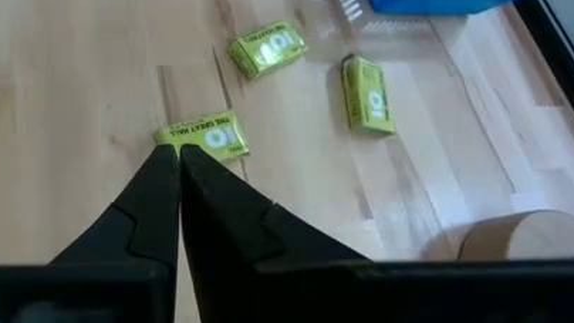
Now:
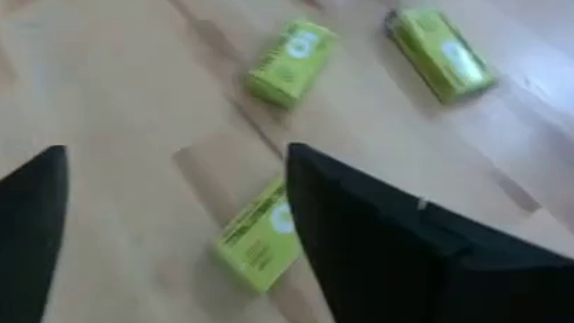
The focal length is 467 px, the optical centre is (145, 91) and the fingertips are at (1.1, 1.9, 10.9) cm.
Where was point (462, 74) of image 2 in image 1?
[371, 114]
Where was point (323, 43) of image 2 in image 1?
[295, 48]
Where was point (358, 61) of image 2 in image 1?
[311, 73]
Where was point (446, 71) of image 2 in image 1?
[363, 109]
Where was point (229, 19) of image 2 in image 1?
out of view
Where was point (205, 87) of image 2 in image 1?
[199, 35]
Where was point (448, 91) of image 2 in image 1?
[357, 121]
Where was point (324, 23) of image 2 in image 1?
[302, 36]
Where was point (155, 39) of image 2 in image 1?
out of view
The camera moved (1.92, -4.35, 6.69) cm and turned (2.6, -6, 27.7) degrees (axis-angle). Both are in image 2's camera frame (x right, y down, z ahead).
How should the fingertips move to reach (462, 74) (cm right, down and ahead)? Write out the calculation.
In image 1: (371, 114)
Lens distortion: small
Without the rotation = (371, 114) rotated by (-2.6, 6, -27.7) degrees = (421, 10)
Parallax in y = 10 - 74 = -64 px
Pixels from centre = 10 - 91 = -81 px
Depth = (focal length · move down - pixels from centre · move ahead) / parallax = (467 · (-4.35) - (-81) · 6.69) / (-64) = (-2031.45 - (-541.89)) / (-64) = -1489.56 / (-64) = 23.3 cm
Right of the camera ≈ 16.0 cm
Down from the camera ≈ -0.8 cm
Offset = (right, down, depth) - fingertips = (16.0, -0.8, 23.3) - (1.1, 1.9, 10.9) = (14.9, -2.7, 12.4) cm
Between the fingers? no
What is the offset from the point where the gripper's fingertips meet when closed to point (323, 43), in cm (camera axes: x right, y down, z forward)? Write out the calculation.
In image 1: (295, 48)
Lens distortion: small
Without the rotation = (295, 48) rotated by (-2.6, 6, -27.7) degrees = (314, -11)
Parallax in y = -11 - 43 = -54 px
Pixels from centre = -11 - 91 = -102 px
Depth = (focal length · move down - pixels from centre · move ahead) / parallax = (467 · (-4.35) - (-102) · 6.69) / (-54) = (-2031.45 - (-682.38)) / (-54) = -1349.07 / (-54) = 25.0 cm
Right of the camera = (x - centre x) · depth / focal length = (323 - 145) · 25.0 / 467 = 9.5 cm
Down from the camera = (y - centre y) · depth / focal length = (43 - 91) · 25.0 / 467 = -2.6 cm
Offset = (right, down, depth) - fingertips = (9.5, -2.6, 25.0) - (1.1, 1.9, 10.9) = (8.4, -4.5, 14.1) cm
Between the fingers? no
